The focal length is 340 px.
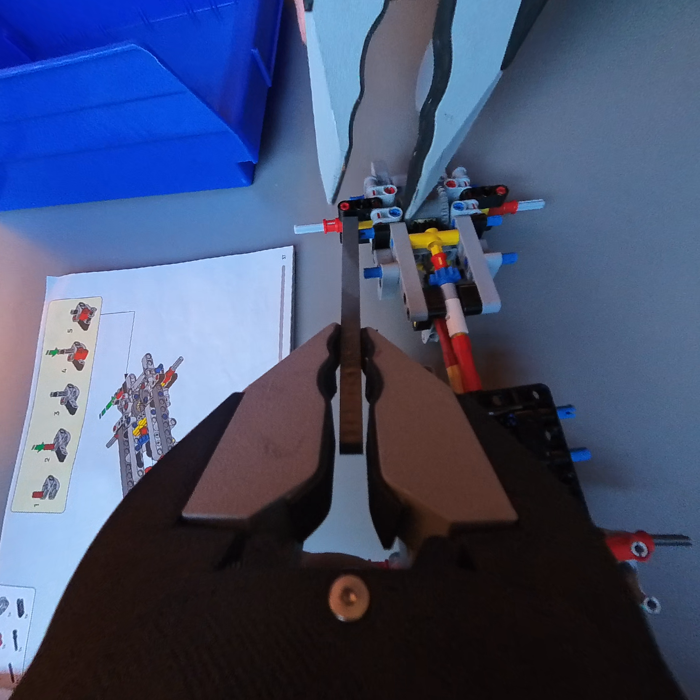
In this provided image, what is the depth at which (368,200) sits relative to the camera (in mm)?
174

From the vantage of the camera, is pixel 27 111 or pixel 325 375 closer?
pixel 325 375

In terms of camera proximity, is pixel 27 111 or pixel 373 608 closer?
pixel 373 608

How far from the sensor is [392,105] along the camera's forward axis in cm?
24.0

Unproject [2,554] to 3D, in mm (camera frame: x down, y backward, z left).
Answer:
(129, -211, 218)

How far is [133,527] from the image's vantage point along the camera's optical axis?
0.062 metres

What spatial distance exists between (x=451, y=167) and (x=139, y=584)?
0.244m

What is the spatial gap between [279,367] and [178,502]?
0.048 m

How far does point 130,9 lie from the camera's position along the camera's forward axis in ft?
1.034

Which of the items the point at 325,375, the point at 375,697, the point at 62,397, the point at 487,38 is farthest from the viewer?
the point at 62,397

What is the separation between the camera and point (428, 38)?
0.248 meters

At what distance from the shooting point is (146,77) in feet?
0.540

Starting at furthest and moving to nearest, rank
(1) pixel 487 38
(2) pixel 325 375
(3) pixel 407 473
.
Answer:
(1) pixel 487 38 → (2) pixel 325 375 → (3) pixel 407 473

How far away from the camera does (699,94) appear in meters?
0.195

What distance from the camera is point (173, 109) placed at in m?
0.183

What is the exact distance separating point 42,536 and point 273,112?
328mm

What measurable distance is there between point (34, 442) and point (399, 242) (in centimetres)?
27.0

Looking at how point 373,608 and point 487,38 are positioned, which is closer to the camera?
point 373,608

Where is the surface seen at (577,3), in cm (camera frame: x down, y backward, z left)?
(-22.5, -22.8, -14.9)

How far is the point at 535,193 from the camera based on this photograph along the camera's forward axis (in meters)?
0.201

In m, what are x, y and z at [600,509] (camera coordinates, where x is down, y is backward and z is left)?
(0.075, -0.154, -0.117)

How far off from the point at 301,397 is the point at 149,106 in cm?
18.9

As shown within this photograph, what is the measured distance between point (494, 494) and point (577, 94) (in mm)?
259
